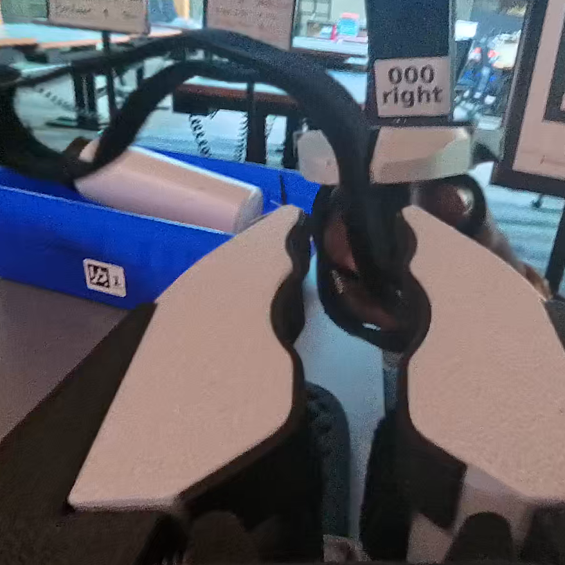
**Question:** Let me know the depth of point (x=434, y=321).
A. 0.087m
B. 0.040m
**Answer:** A.

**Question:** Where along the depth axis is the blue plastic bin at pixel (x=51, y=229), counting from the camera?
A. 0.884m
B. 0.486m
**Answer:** B.

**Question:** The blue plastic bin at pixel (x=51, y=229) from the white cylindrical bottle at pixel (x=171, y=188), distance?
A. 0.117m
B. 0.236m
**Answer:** A.

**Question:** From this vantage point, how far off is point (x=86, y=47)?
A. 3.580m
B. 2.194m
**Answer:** A.

